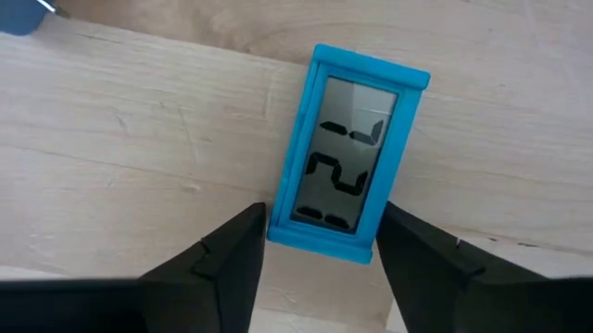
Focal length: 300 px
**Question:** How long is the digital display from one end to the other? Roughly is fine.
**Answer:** approx. 0.05 metres

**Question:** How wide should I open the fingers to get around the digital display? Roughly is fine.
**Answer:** approx. 0.02 metres

